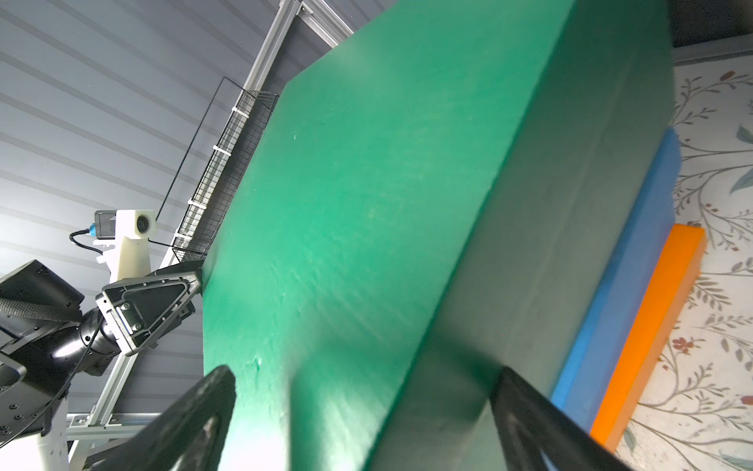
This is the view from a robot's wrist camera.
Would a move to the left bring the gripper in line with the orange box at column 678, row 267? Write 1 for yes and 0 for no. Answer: 0
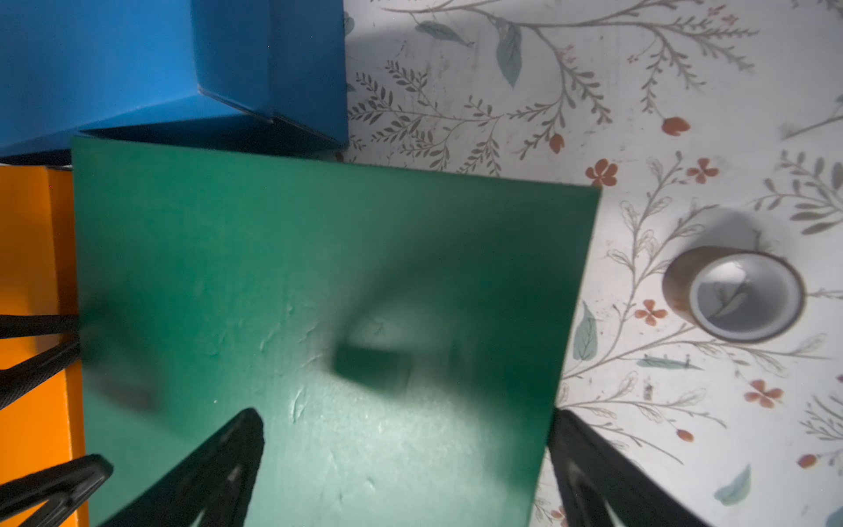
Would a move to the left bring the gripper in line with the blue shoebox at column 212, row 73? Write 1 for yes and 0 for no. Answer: 1
